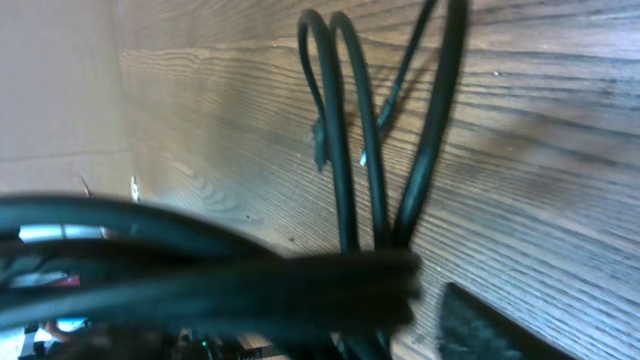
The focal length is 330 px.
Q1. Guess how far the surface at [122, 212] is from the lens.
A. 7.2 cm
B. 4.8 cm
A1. A. 7.2 cm

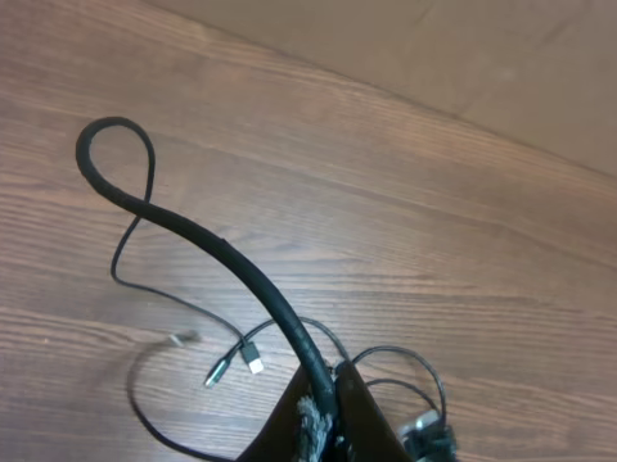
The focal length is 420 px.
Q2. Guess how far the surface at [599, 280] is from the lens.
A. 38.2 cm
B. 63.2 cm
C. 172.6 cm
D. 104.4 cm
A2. B. 63.2 cm

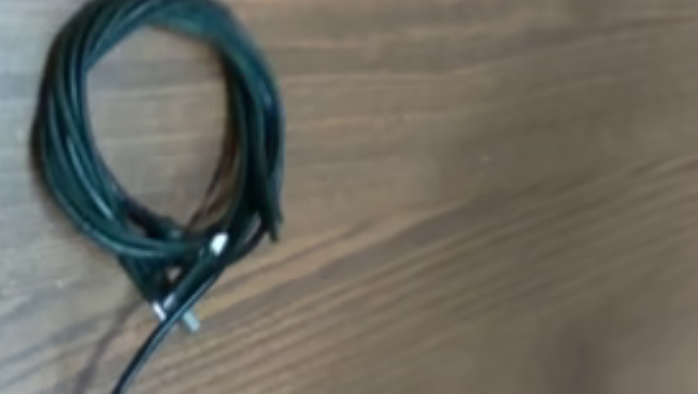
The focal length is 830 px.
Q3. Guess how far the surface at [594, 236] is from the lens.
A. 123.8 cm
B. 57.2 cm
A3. B. 57.2 cm

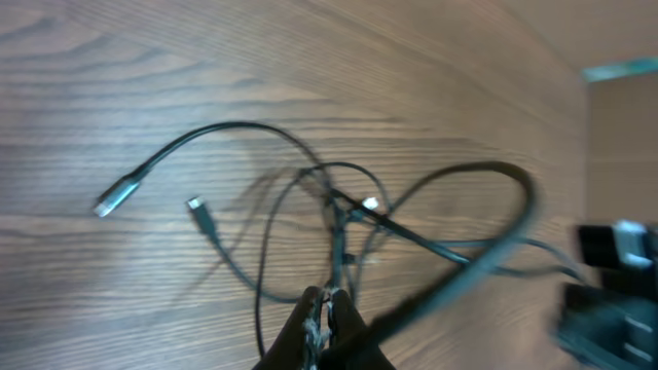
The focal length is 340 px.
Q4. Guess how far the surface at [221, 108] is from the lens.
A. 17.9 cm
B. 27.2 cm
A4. B. 27.2 cm

